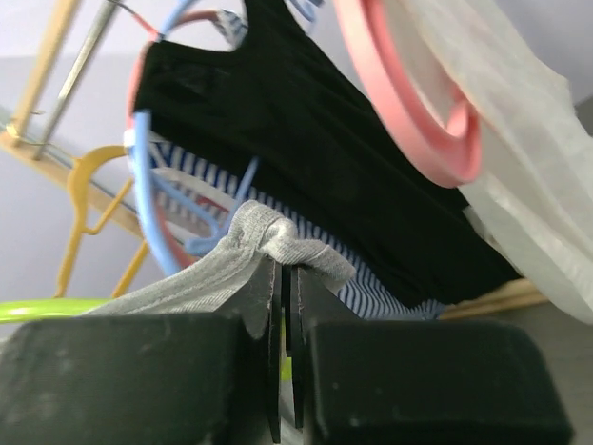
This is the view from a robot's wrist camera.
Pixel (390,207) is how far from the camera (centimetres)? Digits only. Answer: 34.8
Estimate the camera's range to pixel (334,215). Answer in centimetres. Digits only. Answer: 32.4
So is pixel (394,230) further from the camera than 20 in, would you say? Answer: nope
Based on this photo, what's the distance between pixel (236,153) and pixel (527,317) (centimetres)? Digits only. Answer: 41.9
